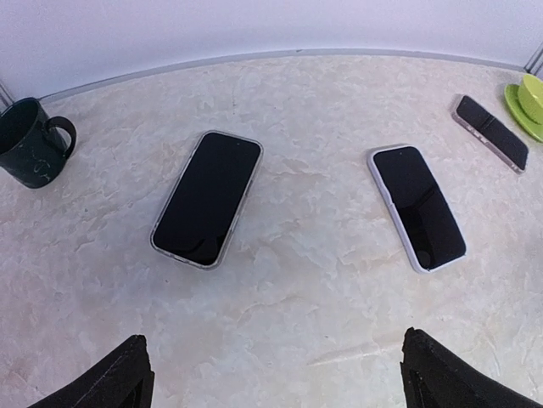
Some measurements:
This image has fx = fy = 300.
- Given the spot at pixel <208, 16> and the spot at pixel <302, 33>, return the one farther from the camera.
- The spot at pixel <302, 33>
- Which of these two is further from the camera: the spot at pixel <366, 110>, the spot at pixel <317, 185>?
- The spot at pixel <366, 110>
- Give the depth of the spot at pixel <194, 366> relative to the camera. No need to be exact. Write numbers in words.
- Two hundred thirty-six millimetres
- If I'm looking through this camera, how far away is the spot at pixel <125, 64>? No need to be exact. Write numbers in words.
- Four hundred five millimetres
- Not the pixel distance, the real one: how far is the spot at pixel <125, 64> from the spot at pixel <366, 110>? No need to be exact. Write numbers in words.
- Three hundred seventy-six millimetres
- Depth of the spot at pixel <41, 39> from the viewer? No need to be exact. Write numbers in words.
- Three hundred seven millimetres
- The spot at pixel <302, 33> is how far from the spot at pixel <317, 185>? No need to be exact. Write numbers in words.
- Two hundred seventy-seven millimetres
